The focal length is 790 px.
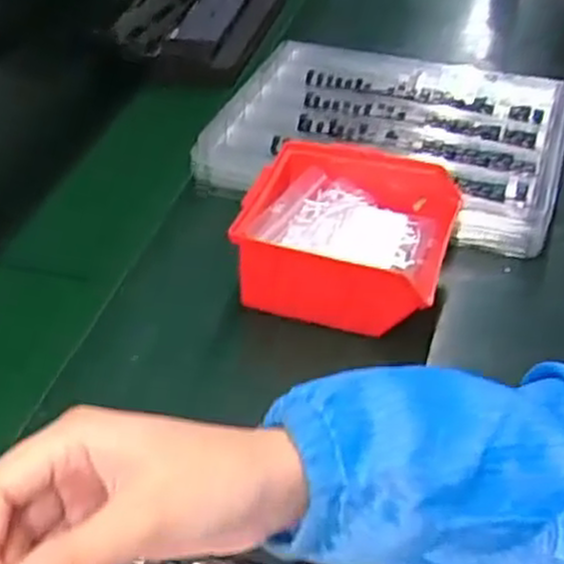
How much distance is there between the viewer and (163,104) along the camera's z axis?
2.520 feet

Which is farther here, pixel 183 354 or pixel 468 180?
pixel 468 180

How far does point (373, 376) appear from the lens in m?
0.339

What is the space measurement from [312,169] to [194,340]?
157 mm

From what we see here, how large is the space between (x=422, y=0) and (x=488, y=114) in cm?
55.6

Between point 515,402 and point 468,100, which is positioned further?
point 468,100

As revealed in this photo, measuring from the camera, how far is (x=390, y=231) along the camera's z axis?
56.4cm

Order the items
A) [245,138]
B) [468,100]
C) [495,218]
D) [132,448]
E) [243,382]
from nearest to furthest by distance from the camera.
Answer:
[132,448], [243,382], [495,218], [245,138], [468,100]

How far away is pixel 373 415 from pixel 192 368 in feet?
0.765

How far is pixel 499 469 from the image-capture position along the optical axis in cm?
32.4

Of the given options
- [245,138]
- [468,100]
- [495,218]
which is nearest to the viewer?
[495,218]

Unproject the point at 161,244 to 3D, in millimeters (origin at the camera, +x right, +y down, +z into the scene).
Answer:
(-98, -31, 636)

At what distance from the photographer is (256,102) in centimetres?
70.4

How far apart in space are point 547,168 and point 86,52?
45.4 cm

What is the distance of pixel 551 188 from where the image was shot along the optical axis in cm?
62.3

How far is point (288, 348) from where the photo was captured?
53.9 centimetres

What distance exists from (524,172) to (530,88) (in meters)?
0.140

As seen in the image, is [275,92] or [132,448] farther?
[275,92]

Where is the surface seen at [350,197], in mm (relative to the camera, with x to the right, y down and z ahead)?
(49, -61, 580)

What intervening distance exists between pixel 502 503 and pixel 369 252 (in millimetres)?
250

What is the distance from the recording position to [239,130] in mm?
671

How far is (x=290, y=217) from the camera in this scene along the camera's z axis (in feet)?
1.831

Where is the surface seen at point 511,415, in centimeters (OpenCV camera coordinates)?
(9.6, 5.6, 33.6)
